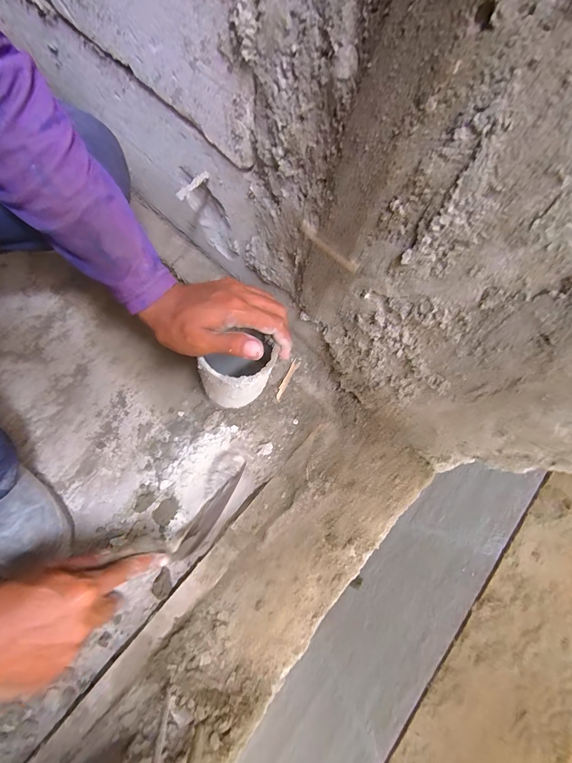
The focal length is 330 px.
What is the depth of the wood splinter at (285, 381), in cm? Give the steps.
Edges: (296, 361), (276, 399)
Physical span ≈ 6.5 cm
Apparent span = √((296 - 276)² + (399 - 361)²) = 43 px
Distance = focal length · physical span / apparent span = 330 · 6.5 / 43 = 49.9 cm
